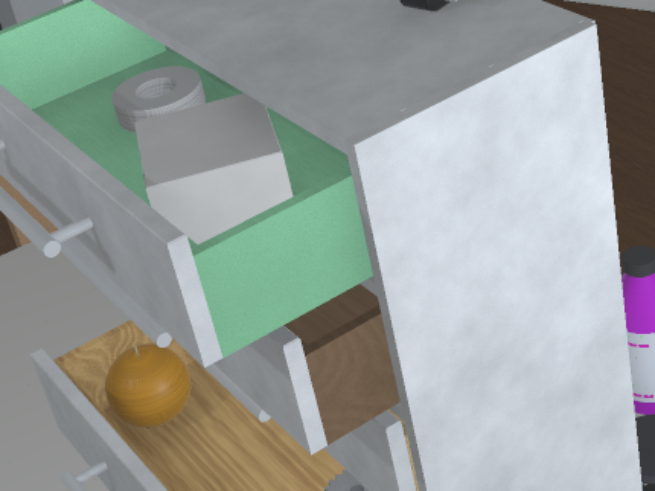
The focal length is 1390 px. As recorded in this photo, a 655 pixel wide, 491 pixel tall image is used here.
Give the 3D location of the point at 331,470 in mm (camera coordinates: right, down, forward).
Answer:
(3, 181, 1129)

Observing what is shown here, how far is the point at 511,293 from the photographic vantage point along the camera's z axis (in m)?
0.87

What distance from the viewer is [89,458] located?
1177 millimetres

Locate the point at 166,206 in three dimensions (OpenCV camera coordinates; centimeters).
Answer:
(-9.6, -2.3, 83.2)

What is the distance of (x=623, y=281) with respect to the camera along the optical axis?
4.006 feet

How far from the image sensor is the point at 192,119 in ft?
2.90

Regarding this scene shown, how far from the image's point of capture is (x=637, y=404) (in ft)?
4.17

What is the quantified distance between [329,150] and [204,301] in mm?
225

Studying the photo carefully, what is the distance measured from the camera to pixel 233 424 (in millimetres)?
1200

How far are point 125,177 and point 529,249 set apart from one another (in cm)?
29.5

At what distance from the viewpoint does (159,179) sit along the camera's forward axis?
2.718 ft

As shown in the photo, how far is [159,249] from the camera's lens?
0.75 meters

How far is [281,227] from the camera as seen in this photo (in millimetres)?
776

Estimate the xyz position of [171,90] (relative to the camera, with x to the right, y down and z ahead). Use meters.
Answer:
(-0.119, -0.118, 1.063)

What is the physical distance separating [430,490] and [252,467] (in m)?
0.28
